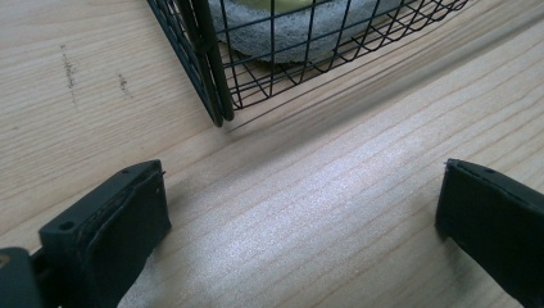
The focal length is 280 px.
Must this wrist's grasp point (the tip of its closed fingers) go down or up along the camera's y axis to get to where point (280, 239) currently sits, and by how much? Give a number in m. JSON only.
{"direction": "down", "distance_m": 0.021}

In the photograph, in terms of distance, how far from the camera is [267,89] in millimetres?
123

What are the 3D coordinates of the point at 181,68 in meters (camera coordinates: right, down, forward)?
(-0.042, -0.040, 0.128)

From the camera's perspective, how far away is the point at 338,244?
0.093 m

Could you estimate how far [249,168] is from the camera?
0.349 ft

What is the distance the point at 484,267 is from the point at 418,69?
0.088 metres

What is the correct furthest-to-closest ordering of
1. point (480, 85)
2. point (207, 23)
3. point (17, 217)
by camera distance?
1. point (480, 85)
2. point (17, 217)
3. point (207, 23)

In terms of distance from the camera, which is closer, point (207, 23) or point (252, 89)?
point (207, 23)

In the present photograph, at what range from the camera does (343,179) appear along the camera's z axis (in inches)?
4.09

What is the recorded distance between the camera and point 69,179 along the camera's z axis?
10.4 centimetres

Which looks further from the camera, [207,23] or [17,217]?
[17,217]

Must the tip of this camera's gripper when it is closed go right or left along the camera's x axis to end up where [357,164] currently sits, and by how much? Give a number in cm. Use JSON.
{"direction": "right", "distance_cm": 2.3}

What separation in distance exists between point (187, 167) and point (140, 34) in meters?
0.080

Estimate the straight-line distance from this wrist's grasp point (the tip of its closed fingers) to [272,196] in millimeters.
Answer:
17

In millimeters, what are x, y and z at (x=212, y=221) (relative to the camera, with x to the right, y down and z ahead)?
(-21, 23, 97)

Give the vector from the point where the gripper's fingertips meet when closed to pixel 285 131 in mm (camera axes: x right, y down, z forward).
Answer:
(-4, -17, 0)

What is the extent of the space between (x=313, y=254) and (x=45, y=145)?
11.2 centimetres

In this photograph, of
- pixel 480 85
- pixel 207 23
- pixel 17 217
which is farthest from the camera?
pixel 480 85

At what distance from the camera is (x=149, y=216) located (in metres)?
0.075

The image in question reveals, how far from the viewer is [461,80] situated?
0.124 meters

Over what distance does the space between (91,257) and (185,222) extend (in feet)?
0.144

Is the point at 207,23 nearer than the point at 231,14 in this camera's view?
Yes

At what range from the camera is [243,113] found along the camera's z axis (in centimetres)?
11.7

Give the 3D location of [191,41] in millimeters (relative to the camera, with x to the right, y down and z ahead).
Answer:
(-20, -28, 68)

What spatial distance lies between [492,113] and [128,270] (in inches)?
5.66

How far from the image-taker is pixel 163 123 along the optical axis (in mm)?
115

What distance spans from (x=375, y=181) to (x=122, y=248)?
0.274 ft
